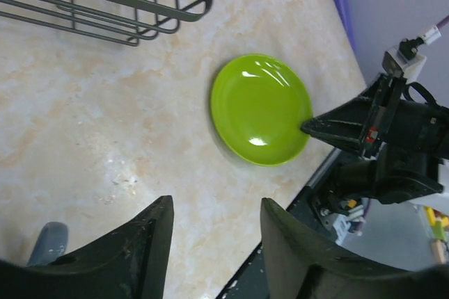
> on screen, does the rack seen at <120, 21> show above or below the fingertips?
Above
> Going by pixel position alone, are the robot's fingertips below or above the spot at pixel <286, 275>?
Above
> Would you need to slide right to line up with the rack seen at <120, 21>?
No
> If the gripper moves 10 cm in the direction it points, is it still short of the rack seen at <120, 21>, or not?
Yes
